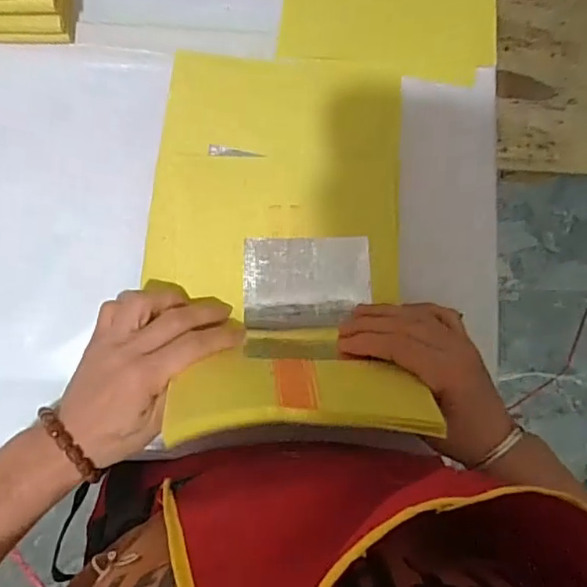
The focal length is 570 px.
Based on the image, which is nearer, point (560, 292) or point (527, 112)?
point (527, 112)

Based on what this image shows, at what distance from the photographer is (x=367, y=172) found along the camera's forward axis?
1.376ft

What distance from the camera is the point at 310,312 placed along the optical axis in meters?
0.407

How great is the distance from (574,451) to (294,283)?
4.248 feet

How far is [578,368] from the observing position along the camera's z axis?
1.432 metres

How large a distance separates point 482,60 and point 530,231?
105.2 cm

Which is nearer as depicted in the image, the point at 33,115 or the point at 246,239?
the point at 246,239

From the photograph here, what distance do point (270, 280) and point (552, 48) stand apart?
3.974 ft

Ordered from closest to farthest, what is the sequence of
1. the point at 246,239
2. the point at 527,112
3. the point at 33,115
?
the point at 246,239
the point at 33,115
the point at 527,112

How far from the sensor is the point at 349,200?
1.374ft

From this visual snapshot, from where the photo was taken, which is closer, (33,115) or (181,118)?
(181,118)

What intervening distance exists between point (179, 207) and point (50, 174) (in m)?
0.132

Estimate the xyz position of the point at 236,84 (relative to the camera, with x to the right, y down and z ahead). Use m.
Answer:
(-0.041, -0.152, 0.417)

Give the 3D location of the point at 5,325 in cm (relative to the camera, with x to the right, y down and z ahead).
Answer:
(-23.1, 2.6, 45.9)

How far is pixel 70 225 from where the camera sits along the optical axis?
469mm

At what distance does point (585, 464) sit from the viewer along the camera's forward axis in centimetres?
142.5

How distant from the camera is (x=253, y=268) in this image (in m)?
0.409

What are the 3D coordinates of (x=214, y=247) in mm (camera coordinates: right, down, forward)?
(-56, -33, 411)

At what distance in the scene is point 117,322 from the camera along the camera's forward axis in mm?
373

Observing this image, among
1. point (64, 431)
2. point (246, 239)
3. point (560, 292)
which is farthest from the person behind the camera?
point (560, 292)

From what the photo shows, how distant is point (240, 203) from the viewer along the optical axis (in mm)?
413

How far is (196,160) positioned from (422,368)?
21.6 centimetres

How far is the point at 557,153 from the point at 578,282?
334 mm
